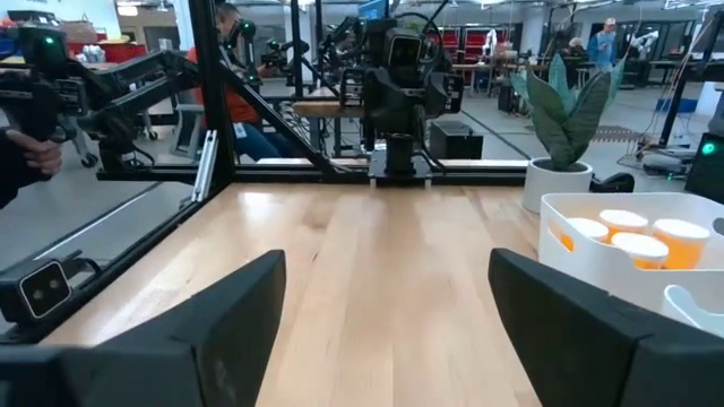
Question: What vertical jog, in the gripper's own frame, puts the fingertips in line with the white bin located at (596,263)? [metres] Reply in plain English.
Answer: For the arm to point straight at the white bin located at (596,263), its up/down shift in gripper coordinates is 0.124 metres down.

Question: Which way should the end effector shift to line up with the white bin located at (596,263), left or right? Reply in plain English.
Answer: From the hand's current position, the white bin located at (596,263) is to the right.

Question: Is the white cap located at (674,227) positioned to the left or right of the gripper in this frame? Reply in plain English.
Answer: In the photo, the white cap located at (674,227) is found to the right of the gripper.

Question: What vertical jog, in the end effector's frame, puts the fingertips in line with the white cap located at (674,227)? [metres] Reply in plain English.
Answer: The up/down move of the end effector in its own frame that lines it up with the white cap located at (674,227) is 0.103 metres down.

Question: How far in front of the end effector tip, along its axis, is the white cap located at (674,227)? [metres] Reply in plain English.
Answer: To be level with the white cap located at (674,227), the gripper must still advance 0.258 metres.

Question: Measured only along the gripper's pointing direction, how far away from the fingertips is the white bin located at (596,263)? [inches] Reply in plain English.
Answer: For the fingertips to be even with the white bin located at (596,263), the arm must advance 8.6 inches.

